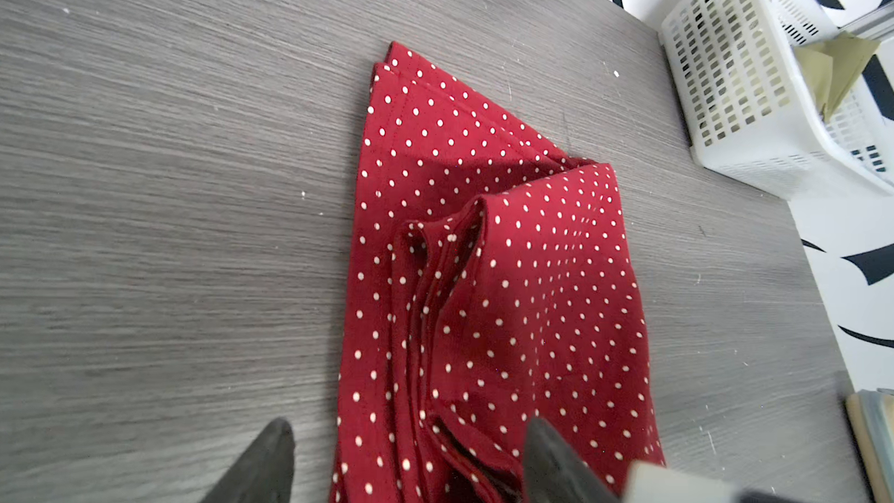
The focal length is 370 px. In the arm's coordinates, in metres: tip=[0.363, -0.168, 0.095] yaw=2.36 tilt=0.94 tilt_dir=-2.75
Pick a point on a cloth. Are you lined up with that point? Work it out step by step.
Cloth: at (519, 288)
Going straight down, the gripper lands at: (310, 422)
Error right in the picture: about 0.100 m
Error up in the picture: about 0.060 m
Picture right, in the arm's axes = (cos(yaw), sin(yaw)) = (cos(2.36), sin(2.36)) = (-0.710, 0.704)
Picture up, in the arm's axes = (-sin(yaw), cos(yaw)) = (-0.704, -0.710)
Move = error right * picture right + error up * picture up = 0.100 * (-0.710, 0.704) + 0.060 * (-0.704, -0.710) = (-0.113, 0.028) m
Target = tip + move = (0.363, -0.168) + (-0.113, 0.028) = (0.250, -0.140) m
Length of the move = sqrt((-0.113)^2 + 0.028^2) = 0.116 m
Lined up (within 0.02 m)? 0.116 >= 0.02, so no
